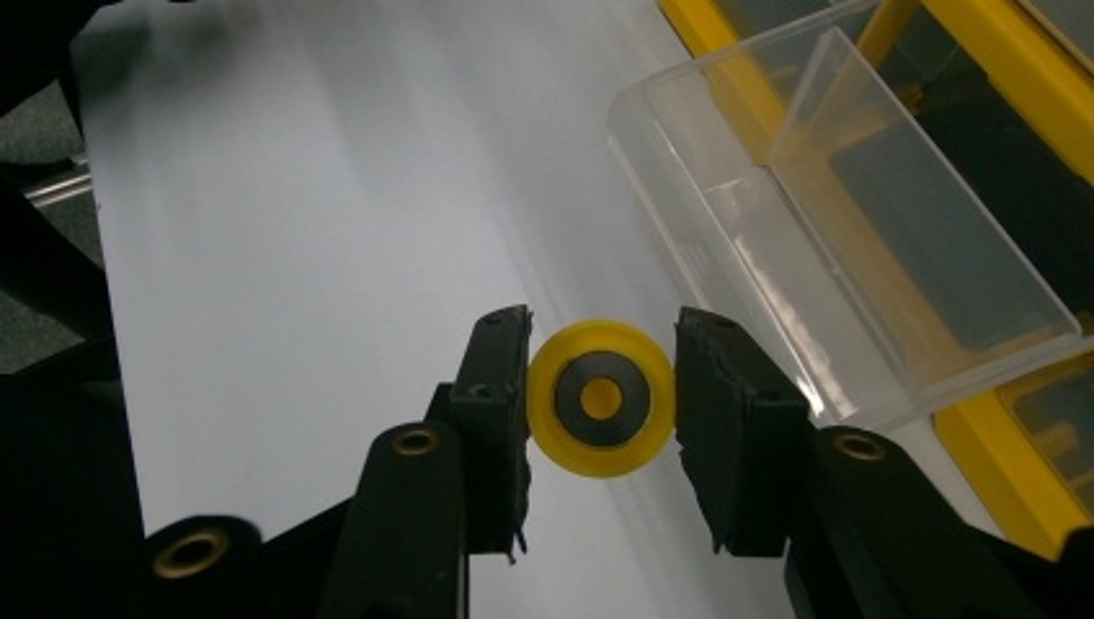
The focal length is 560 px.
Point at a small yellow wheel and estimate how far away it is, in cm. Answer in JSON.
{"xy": [602, 385], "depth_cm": 8.7}
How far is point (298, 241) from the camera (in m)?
0.277
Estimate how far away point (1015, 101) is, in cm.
15.5
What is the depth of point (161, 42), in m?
0.330
